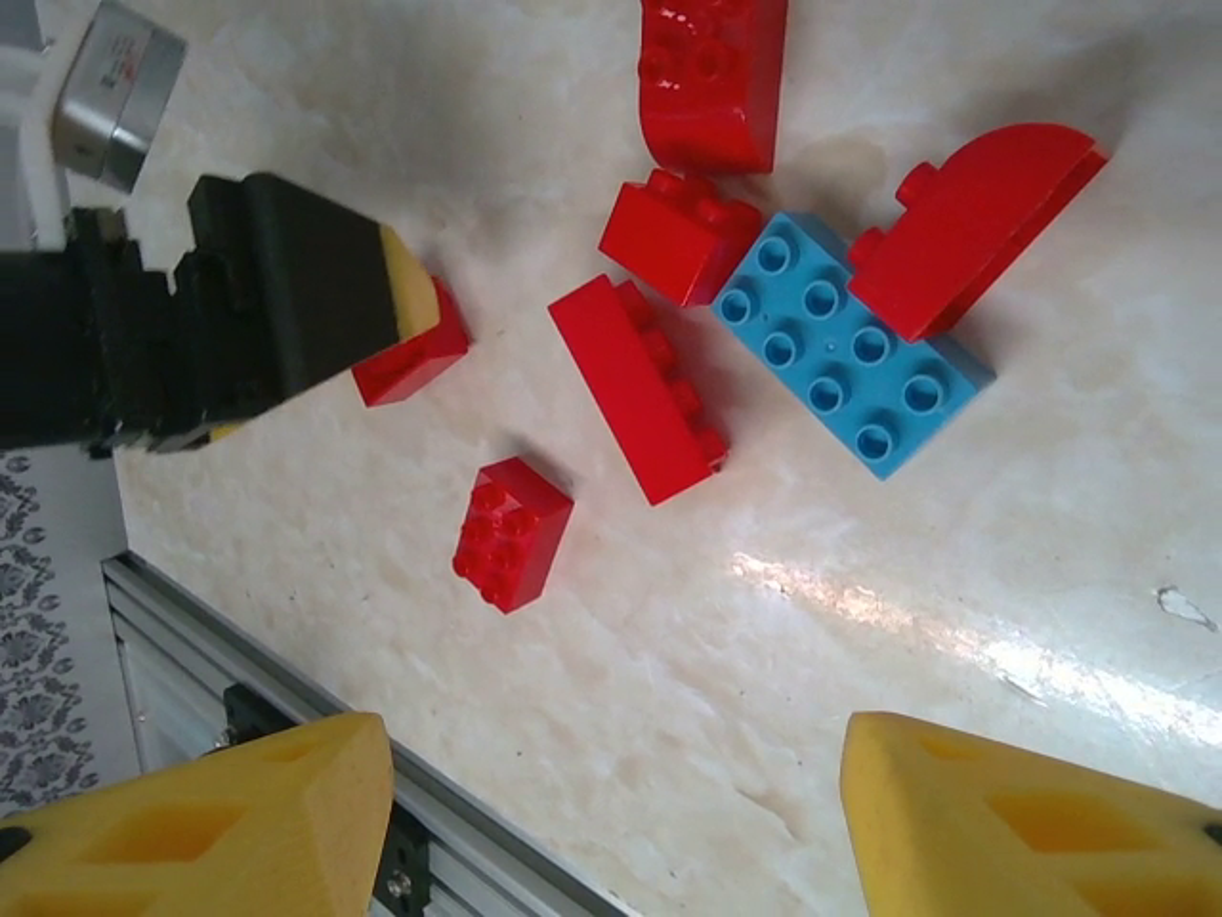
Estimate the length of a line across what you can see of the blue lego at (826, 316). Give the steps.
Physical size ≈ 6.1 cm
Endpoints: (755, 245), (939, 429)
Apparent size = √((939 − 755)² + (429 − 245)²) = 260 px
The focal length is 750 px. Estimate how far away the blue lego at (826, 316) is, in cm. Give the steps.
Depth = focal length × physical size ÷ apparent size = 750 × 6.1 ÷ 260 = 17.6 cm
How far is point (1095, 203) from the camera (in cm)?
15.8
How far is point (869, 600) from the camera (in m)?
0.211
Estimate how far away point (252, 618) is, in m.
0.464
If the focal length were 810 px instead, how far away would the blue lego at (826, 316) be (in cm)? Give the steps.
Depth = focal length × physical size ÷ apparent size = 810 × 6.1 ÷ 260 = 19.0 cm
